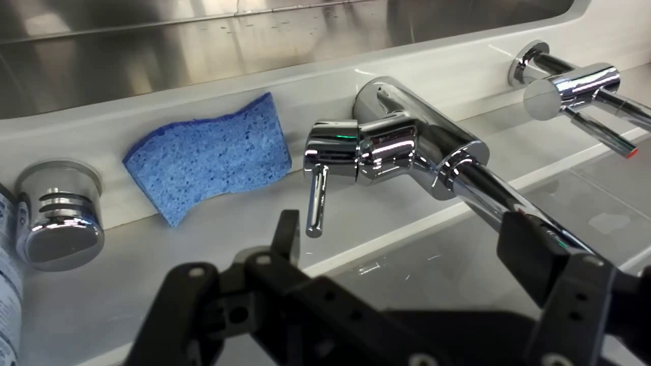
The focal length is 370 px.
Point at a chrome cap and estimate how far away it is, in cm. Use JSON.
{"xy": [60, 216], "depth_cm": 20.5}
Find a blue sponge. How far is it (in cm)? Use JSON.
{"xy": [211, 155], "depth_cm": 26.5}
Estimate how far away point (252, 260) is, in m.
0.114
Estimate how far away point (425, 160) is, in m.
0.267
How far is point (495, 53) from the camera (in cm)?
38.0
